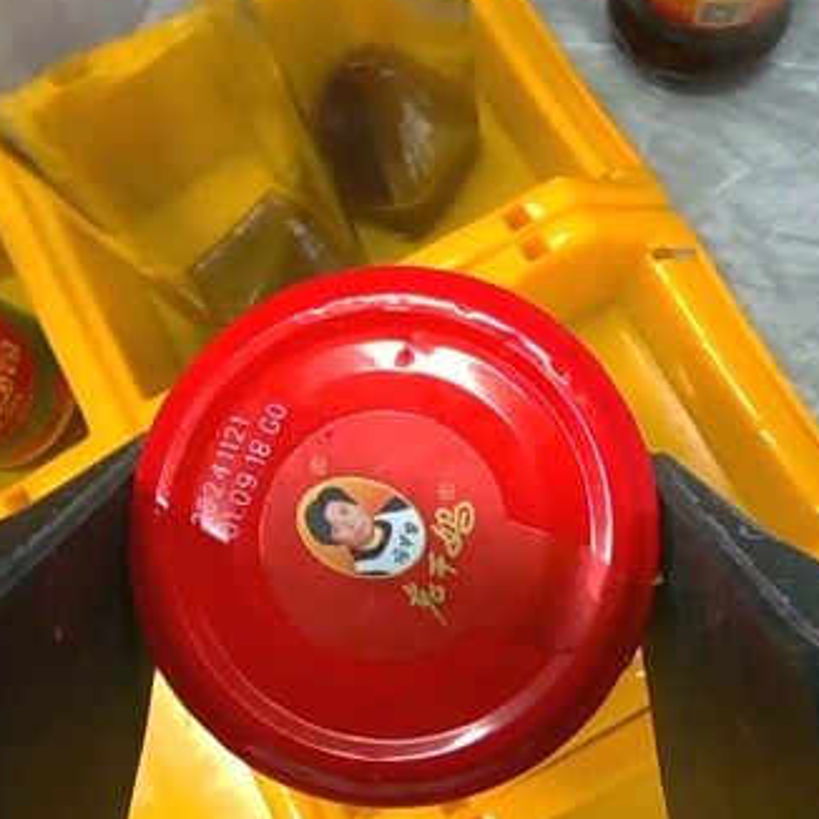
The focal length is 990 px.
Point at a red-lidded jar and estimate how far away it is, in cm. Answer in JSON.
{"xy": [395, 543], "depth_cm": 11.7}
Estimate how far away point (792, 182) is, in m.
0.354
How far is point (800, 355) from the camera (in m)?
0.337
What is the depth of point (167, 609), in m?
0.118
